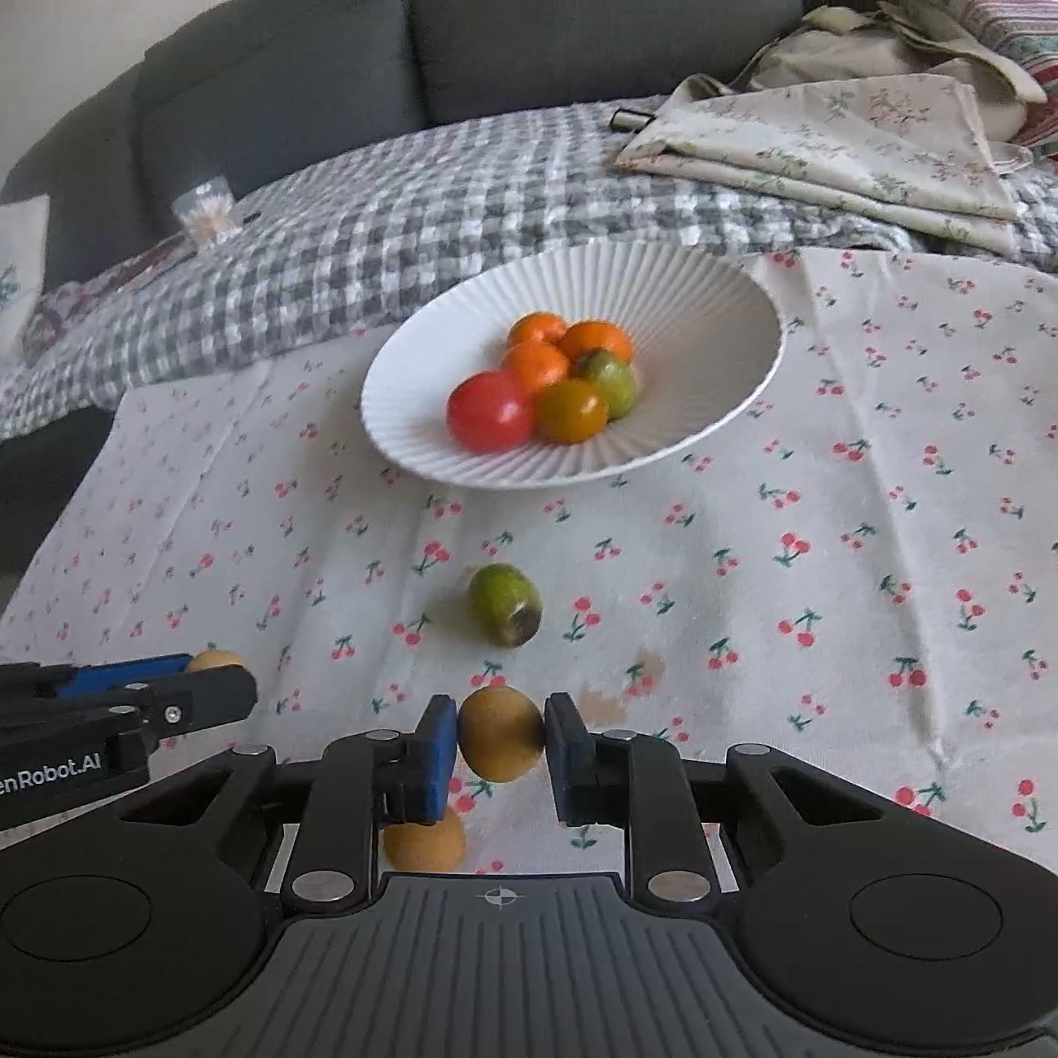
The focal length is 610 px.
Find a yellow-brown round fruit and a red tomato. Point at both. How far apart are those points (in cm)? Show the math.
Yellow-brown round fruit: at (499, 725), depth ≈ 12.4 cm
Red tomato: at (490, 413), depth ≈ 25.0 cm
Offset in the image plane ≈ 9.7 cm
Depth offset = 25.0 − 12.4 = 12.6 cm
Distance = √(offset in the image plane² + depth offset²) = √(9.7² + 12.6²) = 15.9 cm
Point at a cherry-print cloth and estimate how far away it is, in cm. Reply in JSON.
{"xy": [897, 578], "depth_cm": 19.5}
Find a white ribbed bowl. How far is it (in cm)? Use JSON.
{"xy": [702, 325], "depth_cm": 28.6}
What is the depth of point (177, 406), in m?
0.47
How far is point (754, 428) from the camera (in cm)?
26.4
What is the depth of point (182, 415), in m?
0.45
